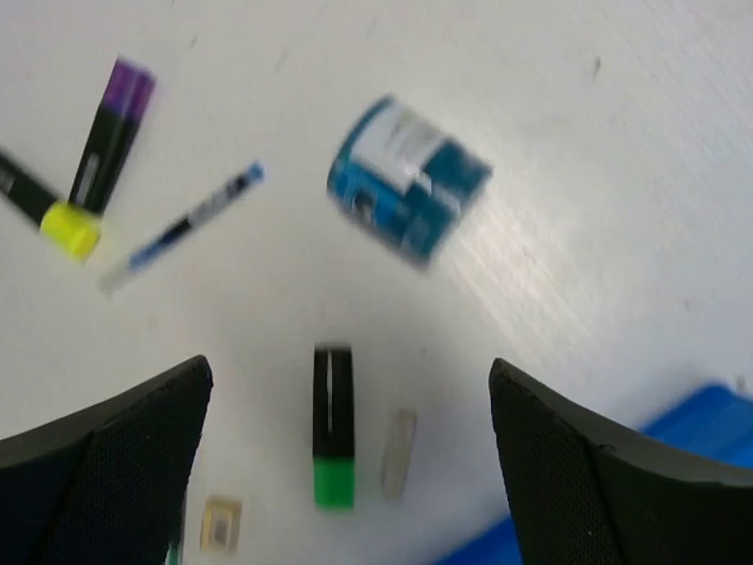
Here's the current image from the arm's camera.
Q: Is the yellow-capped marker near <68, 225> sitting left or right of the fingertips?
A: Left, as far as I can tell.
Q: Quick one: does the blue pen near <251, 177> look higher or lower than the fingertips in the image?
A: The blue pen near <251, 177> is higher in the image.
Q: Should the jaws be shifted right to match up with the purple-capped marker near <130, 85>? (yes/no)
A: no
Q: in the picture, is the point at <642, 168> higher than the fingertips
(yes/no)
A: Yes.
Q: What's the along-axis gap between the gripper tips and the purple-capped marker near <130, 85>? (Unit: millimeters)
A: Looks like 234 mm.
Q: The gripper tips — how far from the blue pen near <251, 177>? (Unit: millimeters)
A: 214 mm.
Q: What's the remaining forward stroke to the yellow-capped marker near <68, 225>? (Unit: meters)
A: 0.174 m.
